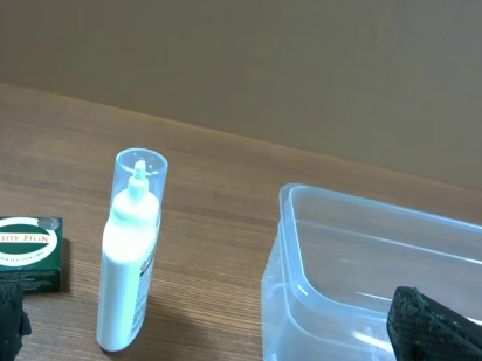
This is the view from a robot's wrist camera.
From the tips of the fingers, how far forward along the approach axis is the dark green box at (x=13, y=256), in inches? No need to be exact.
6 in
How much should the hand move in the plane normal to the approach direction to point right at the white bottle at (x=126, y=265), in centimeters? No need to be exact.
left by 4 cm, then down by 7 cm
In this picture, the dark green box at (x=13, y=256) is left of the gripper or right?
left
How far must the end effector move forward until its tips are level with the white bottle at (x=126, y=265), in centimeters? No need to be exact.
10 cm
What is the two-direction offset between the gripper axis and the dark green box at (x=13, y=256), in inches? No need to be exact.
left by 6 in, then down by 4 in
